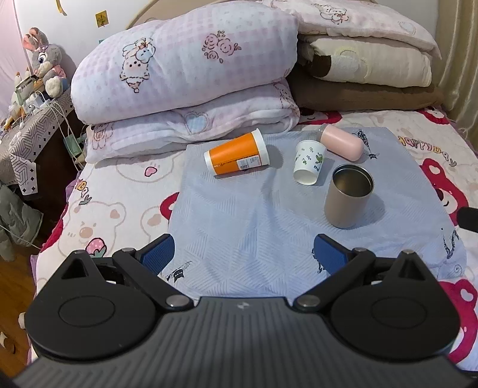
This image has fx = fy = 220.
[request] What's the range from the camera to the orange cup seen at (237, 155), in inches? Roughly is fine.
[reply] Maybe 19 in.
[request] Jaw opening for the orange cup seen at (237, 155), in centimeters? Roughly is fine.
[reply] Maybe 7 cm.
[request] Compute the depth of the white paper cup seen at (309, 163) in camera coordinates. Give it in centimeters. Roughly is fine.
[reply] The depth is 44 cm.
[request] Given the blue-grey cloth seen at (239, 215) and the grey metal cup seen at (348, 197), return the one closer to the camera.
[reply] Should be the grey metal cup.
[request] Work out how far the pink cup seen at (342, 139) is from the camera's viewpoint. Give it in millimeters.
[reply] 475 mm, roughly.
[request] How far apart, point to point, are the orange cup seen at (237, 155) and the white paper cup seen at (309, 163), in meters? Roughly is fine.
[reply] Looks like 0.15 m.
